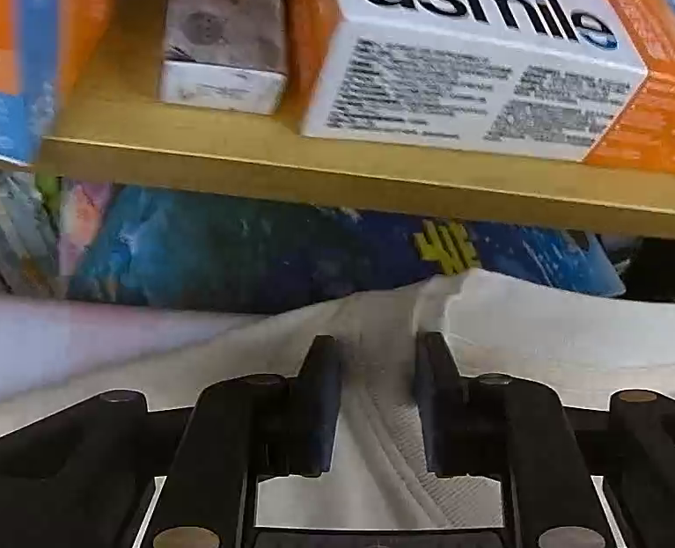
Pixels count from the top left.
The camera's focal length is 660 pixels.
Which is nearer in depth, the cream T-shirt at [598, 343] or the wooden shelf at [203, 149]?
Answer:
the wooden shelf
How far does the camera sit from the toothpaste box at [493, 44]?
Answer:
14 centimetres
Give me the depth of the point at [223, 150].
Answer:
15 centimetres
